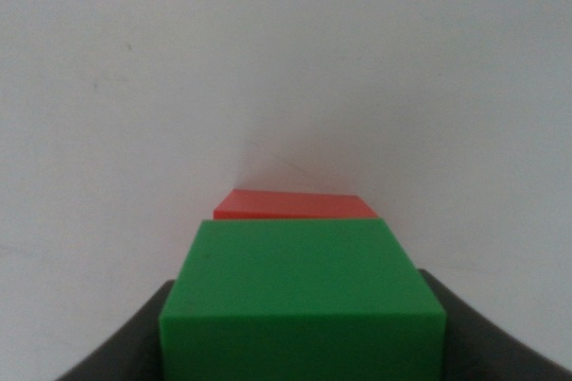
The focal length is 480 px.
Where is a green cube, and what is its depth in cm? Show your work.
Pixel: (302, 297)
Opposite edges: (168, 300), (435, 300)
Size in pixels = 435 − 168 = 267 px
Real size ≈ 5.2 cm
Distance from the camera = focal length × real size ÷ size in pixels = 480 × 5.2 ÷ 267 = 9.3 cm
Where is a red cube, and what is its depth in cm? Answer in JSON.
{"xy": [296, 205], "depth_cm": 17.2}
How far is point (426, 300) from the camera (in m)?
0.095
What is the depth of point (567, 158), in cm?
18.5
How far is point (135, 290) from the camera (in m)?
0.195
